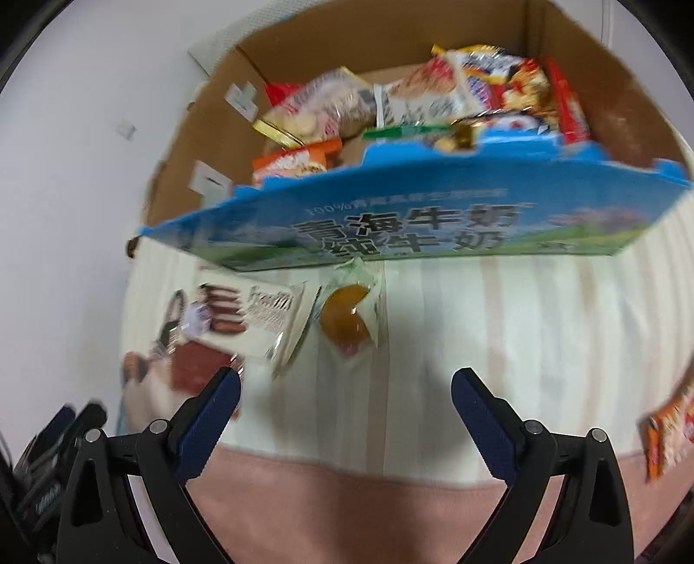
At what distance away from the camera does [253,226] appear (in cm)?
12.6

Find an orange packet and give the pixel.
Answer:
(668, 434)

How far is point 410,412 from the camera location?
0.507ft

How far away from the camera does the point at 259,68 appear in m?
0.21

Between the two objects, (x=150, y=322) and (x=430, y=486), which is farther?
(x=150, y=322)

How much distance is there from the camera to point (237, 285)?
0.654 ft

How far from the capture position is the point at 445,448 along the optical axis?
14.1cm

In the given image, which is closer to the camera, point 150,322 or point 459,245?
point 459,245

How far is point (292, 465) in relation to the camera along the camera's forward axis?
0.557ft

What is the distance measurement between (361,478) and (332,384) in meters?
0.07

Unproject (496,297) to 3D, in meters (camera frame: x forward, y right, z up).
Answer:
(0.150, 0.094, -0.005)

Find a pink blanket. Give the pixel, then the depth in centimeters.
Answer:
(347,499), 15.3 centimeters

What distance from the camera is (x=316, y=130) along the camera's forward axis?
0.19m

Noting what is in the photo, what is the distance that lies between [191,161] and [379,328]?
0.18 meters

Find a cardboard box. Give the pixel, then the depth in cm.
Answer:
[434,226], 12.0 cm

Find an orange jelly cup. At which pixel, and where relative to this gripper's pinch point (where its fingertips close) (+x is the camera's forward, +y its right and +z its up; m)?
(347, 319), offset (0.039, 0.000, 0.018)

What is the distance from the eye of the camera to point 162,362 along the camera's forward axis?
216 mm

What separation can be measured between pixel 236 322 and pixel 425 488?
0.18 metres

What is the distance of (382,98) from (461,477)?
297mm

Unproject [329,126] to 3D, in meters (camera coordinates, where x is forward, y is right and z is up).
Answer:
(0.187, -0.013, 0.130)

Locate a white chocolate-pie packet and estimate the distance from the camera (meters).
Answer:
(247,313), 0.195 meters

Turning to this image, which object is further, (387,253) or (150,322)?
(150,322)
